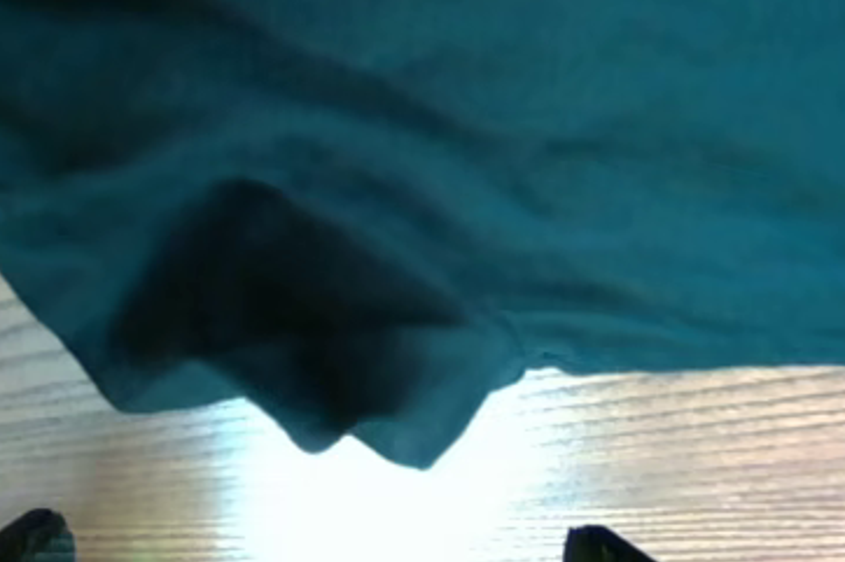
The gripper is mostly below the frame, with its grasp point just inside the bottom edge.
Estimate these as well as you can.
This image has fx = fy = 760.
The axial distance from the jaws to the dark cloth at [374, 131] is 11.7 centimetres.
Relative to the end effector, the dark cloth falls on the right.
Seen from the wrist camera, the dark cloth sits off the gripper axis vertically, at 2.3 centimetres up.
